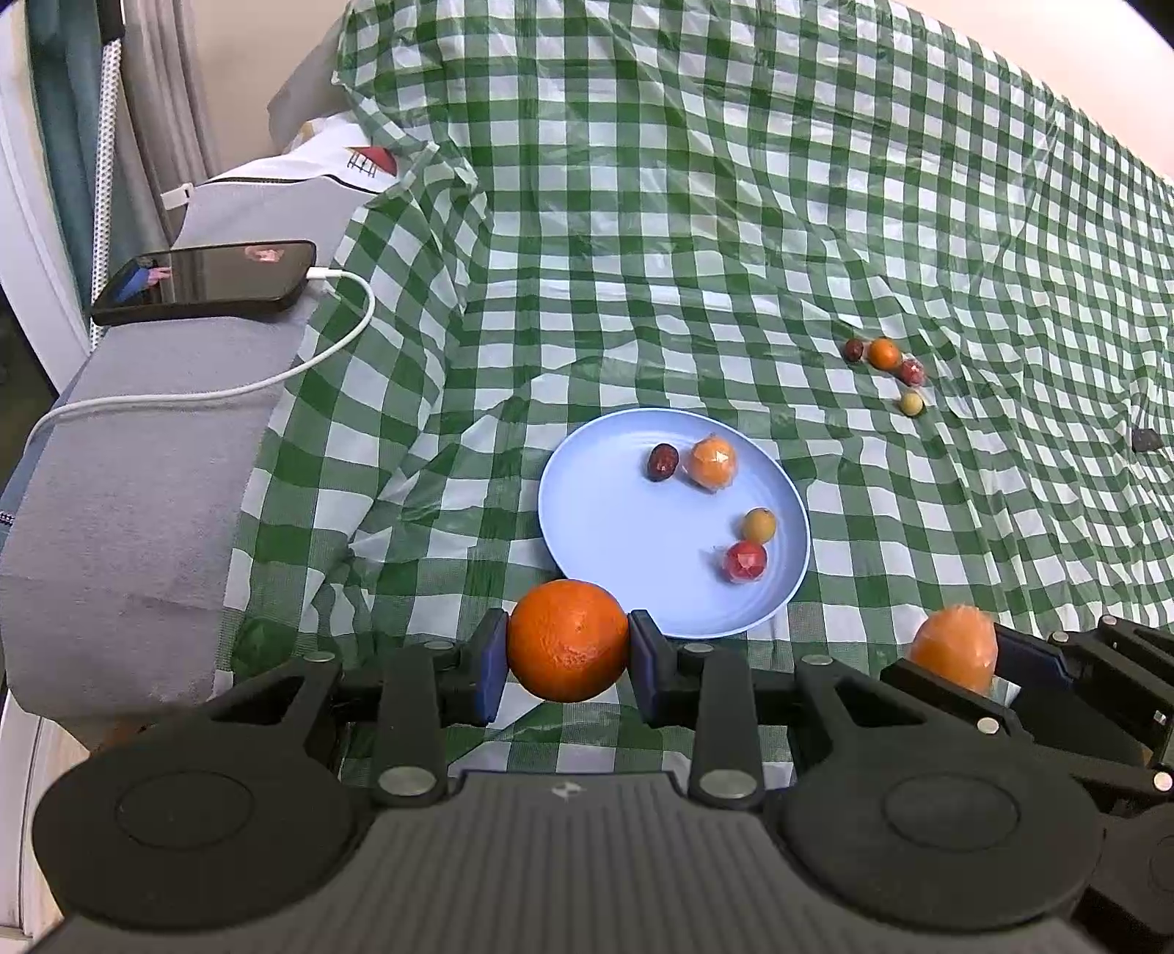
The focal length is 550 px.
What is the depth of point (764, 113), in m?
0.537
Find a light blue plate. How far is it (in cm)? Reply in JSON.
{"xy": [637, 538], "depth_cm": 38.4}
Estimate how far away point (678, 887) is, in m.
0.043
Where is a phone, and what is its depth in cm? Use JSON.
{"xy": [254, 279], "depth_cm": 28.3}
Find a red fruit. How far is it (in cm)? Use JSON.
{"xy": [743, 561], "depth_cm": 35.2}
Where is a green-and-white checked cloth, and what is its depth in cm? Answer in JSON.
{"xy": [666, 200], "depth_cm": 59.0}
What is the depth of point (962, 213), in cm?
57.2
